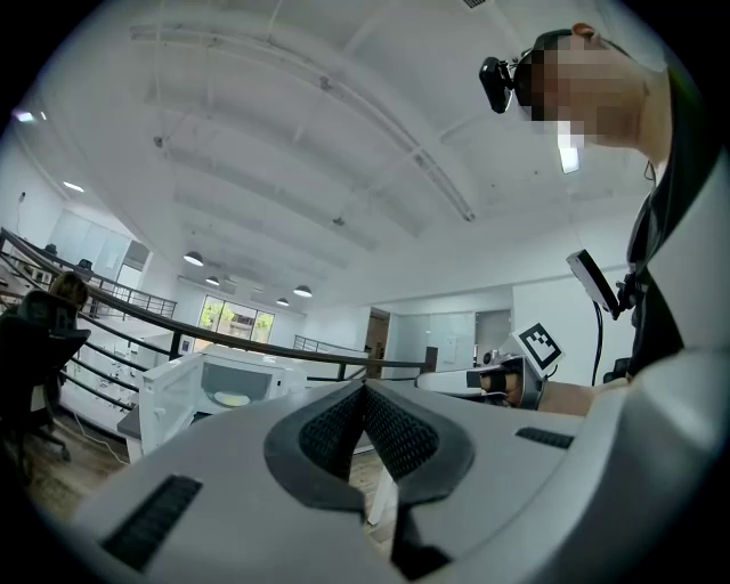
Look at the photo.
Measure pixel column 455, row 363 to pixel column 253, row 259, straight line.
[A] 14.36 m [B] 7.34 m
[B] 7.34 m
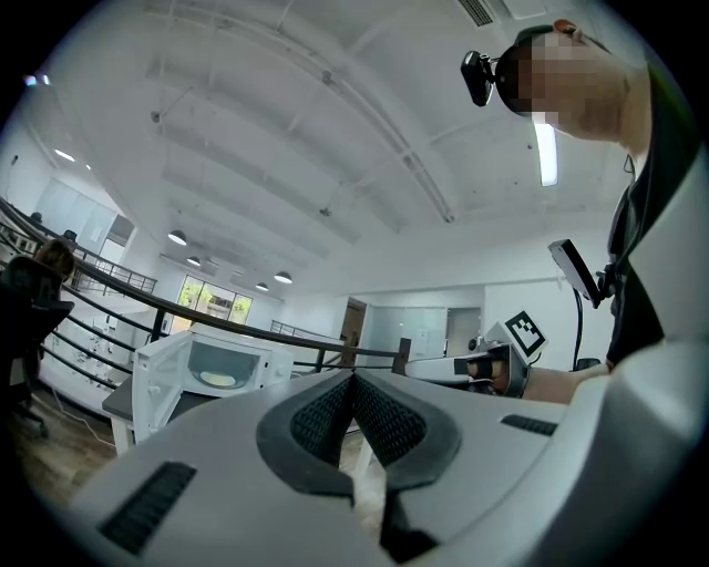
Measure pixel column 256, row 268 to pixel column 460, row 342, straight line.
[A] 4.50 m [B] 7.78 m
[B] 7.78 m
